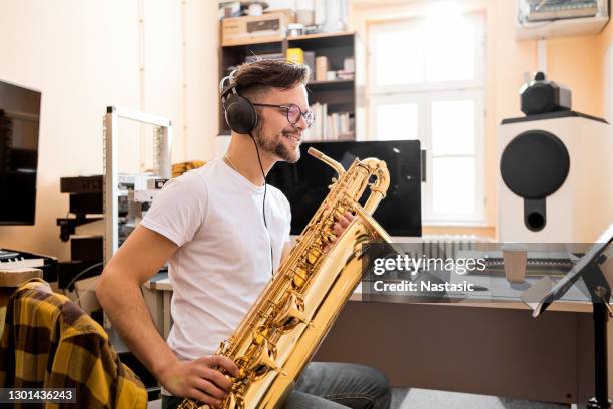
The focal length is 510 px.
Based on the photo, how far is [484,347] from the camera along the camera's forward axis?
7.46 feet

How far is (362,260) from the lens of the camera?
1.31m

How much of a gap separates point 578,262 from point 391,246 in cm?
47

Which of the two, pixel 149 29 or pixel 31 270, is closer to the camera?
pixel 31 270

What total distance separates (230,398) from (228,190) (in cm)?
49

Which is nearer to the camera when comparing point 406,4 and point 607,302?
point 607,302

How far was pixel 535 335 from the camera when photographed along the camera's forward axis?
7.21 feet

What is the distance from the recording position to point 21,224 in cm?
221

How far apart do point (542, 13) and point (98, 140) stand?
3331mm

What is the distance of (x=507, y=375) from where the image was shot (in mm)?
2246

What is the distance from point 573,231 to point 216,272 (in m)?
1.61

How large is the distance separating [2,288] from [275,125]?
94 centimetres

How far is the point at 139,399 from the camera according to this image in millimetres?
775

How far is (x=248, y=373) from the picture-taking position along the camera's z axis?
1119mm

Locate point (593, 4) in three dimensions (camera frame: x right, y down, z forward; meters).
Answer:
(2.10, -1.46, 3.76)

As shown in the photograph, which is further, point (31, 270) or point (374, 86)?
point (374, 86)

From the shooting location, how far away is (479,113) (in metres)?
4.73

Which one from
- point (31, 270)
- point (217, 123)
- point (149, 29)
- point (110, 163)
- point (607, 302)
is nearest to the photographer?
point (607, 302)

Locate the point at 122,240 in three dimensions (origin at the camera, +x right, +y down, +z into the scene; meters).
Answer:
(-0.82, 0.16, 2.30)

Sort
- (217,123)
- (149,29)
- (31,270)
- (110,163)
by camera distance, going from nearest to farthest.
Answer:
(31,270)
(110,163)
(149,29)
(217,123)

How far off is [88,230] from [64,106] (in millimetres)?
713

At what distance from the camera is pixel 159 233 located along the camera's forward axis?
1.17m

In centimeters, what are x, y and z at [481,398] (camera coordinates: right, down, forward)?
(93, 103, 273)
